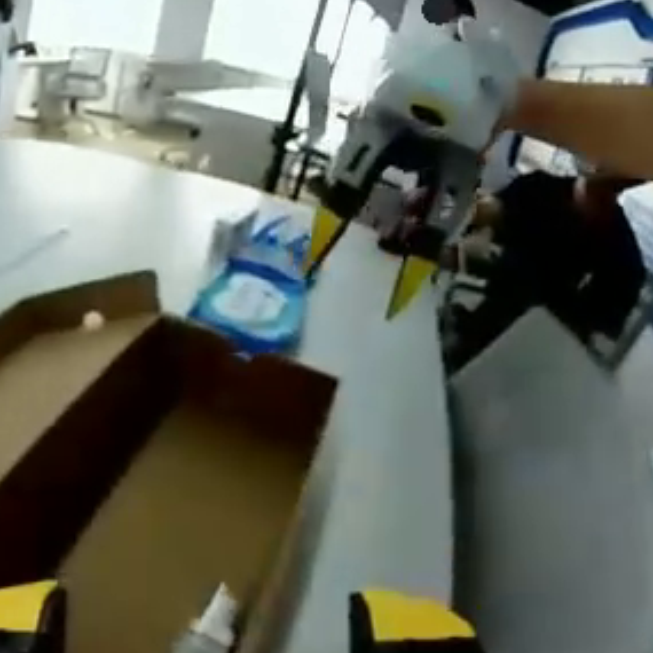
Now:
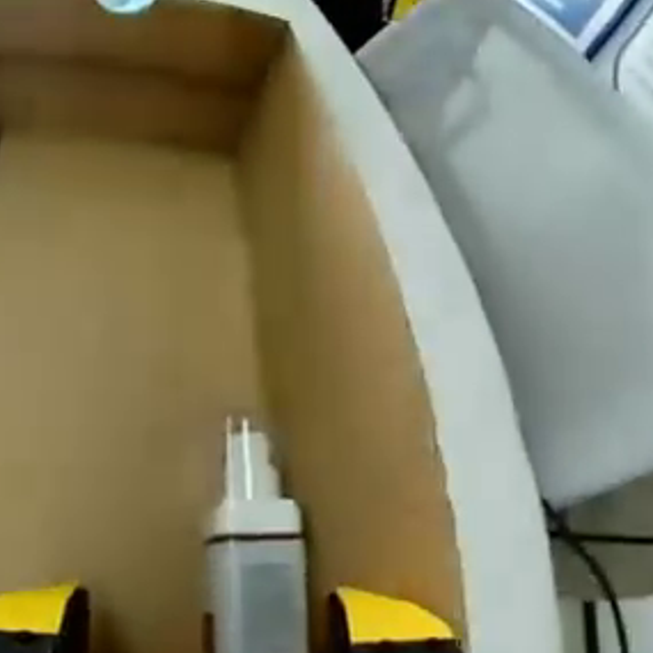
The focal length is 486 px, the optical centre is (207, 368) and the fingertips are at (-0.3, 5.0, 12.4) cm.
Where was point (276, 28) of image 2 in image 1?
[329, 385]
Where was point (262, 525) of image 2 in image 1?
[212, 634]
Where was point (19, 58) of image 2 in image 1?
[190, 366]
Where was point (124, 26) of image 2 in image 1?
[248, 367]
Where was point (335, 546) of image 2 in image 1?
out of view
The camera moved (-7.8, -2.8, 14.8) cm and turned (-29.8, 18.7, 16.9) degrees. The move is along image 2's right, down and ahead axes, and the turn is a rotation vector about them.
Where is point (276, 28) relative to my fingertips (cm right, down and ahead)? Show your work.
In image 1: (329, 385)
Lens distortion: large, but it mostly cancels out here
With the camera's turn undone = (329, 385) rotated by (29.8, -18.7, -16.9) degrees = (130, 99)
Shift in x = 130 − 276 = -146 px
Pixels from centre = 130 − 207 = -77 px
Depth = (focal length × move right − pixels from centre × move ahead) / shift = (486 × (-7.8) − (-77) × 14.8) / (-146) = (-3790.8 − (-1139.6)) / (-146) = -2651.2 / (-146) = 18.2 cm
Right of the camera ≈ 3.1 cm
Down from the camera ≈ -15.7 cm
From the fingertips = (right, down, depth) − fingertips = (3.1, -15.7, 18.2) − (-0.3, 5.0, 12.4) = (3.4, -20.7, 5.8) cm
Would closing now pinch that exact spot? no
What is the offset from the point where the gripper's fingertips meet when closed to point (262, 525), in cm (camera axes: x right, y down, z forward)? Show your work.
In image 1: (212, 634)
Lens distortion: too large to triangulate
Depth ≈ 13.7 cm
Right of the camera ≈ 1.6 cm
Down from the camera ≈ 4.6 cm
From the fingertips = (right, down, depth) − fingertips = (1.6, 4.6, 13.7) − (-0.3, 5.0, 12.4) = (1.9, -0.4, 1.3) cm
Would closing now pinch that exact spot? maybe
